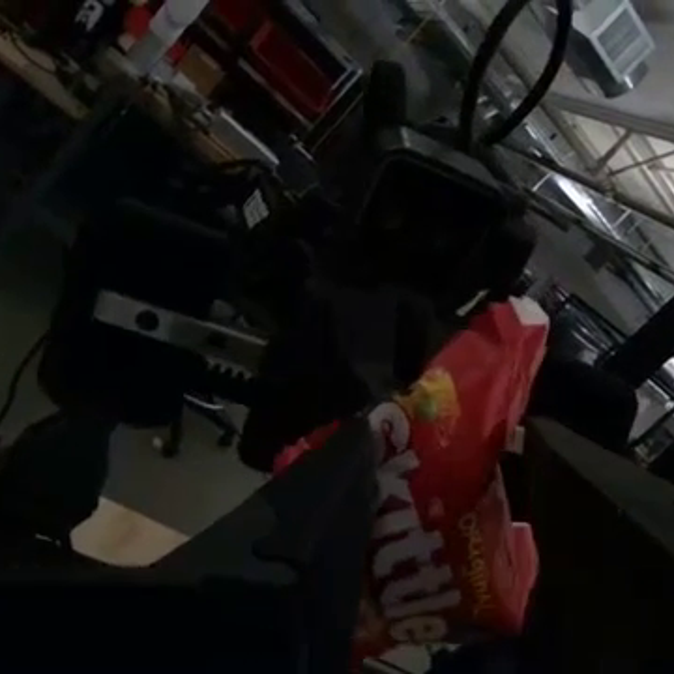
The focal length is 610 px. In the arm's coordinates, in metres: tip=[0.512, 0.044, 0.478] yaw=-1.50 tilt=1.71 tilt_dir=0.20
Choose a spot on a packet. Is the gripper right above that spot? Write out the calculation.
Packet: at (439, 506)
Going straight down, the gripper lands at: (453, 448)
Offset right in the image: about 0.002 m
Offset up in the image: about -0.008 m
Image right, in the arm's axes = (cos(yaw), sin(yaw)) = (cos(-1.50), sin(-1.50)) = (0.071, -0.997)
Image up, in the arm's axes = (-sin(yaw), cos(yaw)) = (0.997, 0.071)
Move = offset right * image right + offset up * image up = 0.002 * (0.071, -0.997) + (-0.008) * (0.997, 0.071) = (-0.008, -0.003) m
Goal = tip + move = (0.512, 0.044) + (-0.008, -0.003) = (0.504, 0.041) m
Distance to move = sqrt((-0.008)^2 + (-0.003)^2) = 0.009 m
Lined up (within 0.02 m)? 0.009 < 0.02, so yes
